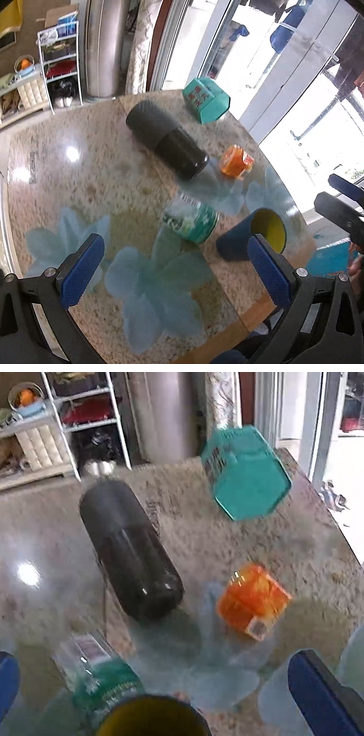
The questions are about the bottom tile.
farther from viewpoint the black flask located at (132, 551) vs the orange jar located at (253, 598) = black flask
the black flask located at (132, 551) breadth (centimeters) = 7.4
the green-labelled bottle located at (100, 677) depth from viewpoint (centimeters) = 25.4
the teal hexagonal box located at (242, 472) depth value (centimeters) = 37.2
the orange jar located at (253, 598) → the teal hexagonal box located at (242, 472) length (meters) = 0.168
